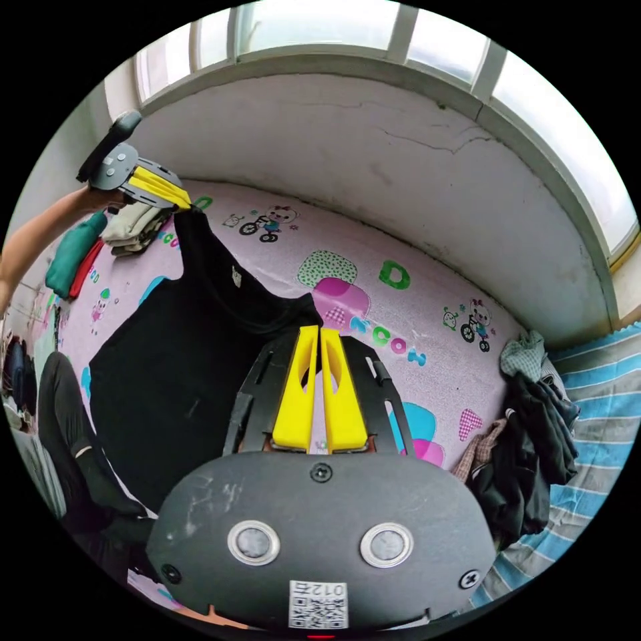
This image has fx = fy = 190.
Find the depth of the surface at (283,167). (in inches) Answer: 19.6 in.
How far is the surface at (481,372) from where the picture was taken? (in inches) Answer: 17.8 in.
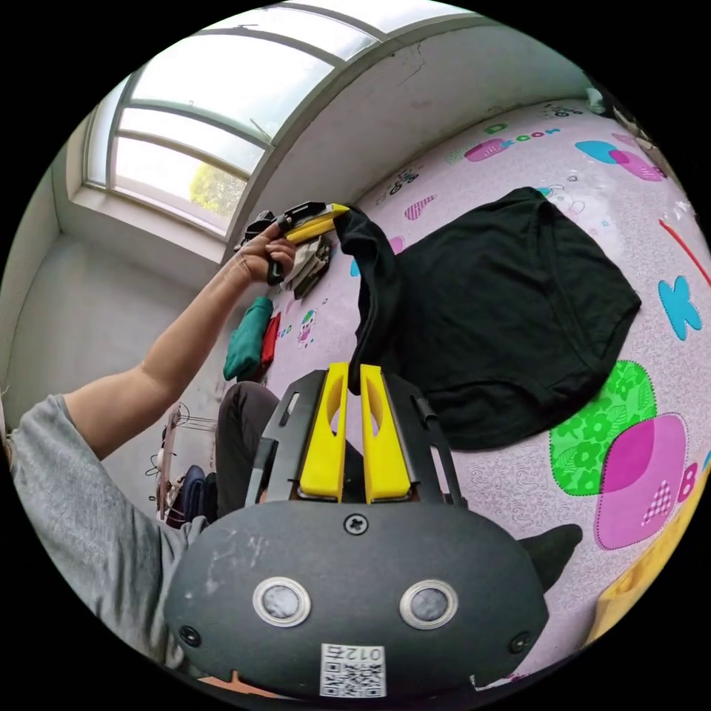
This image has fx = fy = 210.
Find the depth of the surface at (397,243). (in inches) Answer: 20.0 in.
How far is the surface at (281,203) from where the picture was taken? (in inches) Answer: 35.8 in.
